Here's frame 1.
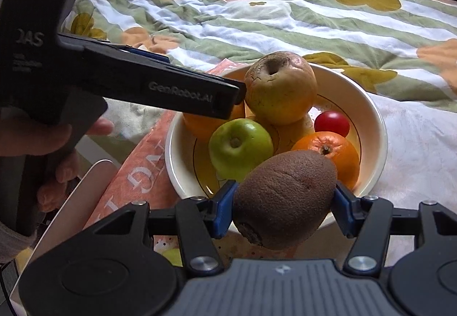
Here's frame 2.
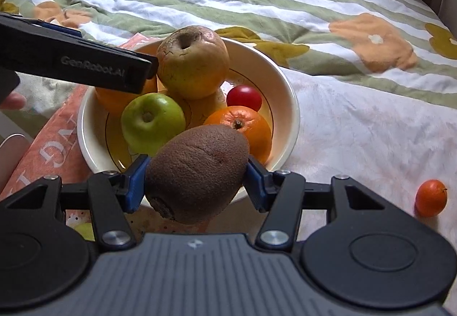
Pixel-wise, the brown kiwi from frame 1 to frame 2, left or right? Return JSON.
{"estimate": "left"}

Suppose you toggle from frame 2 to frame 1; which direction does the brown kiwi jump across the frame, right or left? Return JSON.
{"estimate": "right"}

